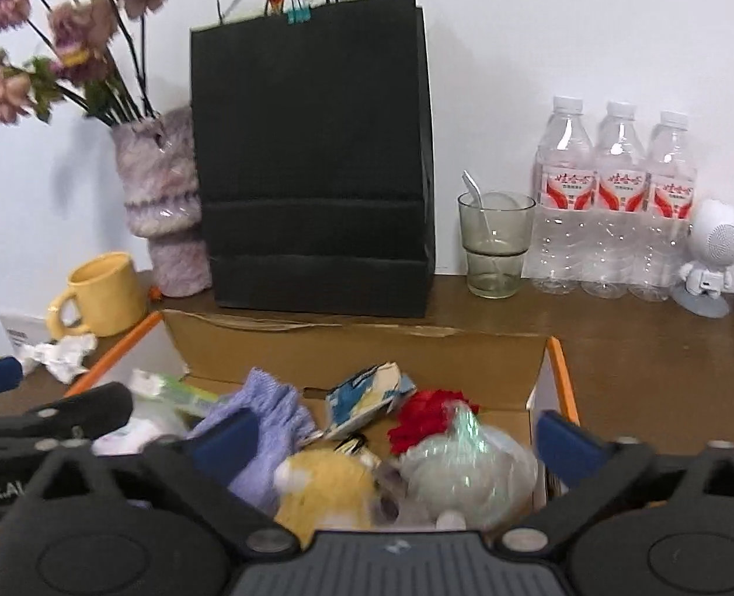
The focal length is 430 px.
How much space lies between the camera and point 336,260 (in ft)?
1.493

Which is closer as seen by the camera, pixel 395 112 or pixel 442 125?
pixel 395 112

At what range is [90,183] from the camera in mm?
645

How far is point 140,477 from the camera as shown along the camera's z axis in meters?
0.073

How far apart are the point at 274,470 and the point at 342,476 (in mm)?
56

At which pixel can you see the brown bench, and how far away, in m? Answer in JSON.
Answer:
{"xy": [660, 356], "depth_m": 0.354}

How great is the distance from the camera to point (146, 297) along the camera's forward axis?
0.555m

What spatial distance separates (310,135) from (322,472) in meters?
0.315

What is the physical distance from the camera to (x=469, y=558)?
5.0 cm

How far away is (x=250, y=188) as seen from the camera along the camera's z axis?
1.457ft

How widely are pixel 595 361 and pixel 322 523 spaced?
29.8 centimetres

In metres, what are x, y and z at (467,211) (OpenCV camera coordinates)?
(0.106, -0.092, 0.450)

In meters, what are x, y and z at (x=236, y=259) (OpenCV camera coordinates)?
(-0.150, -0.045, 0.482)

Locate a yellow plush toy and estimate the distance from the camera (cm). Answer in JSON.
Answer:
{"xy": [325, 490], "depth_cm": 20.5}

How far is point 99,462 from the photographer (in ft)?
0.232

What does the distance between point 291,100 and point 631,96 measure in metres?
0.376

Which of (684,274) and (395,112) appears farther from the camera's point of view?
(684,274)

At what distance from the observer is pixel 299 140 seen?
0.409m

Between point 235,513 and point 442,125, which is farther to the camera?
point 442,125

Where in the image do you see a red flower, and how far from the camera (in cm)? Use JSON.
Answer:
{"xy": [428, 414], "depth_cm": 26.0}
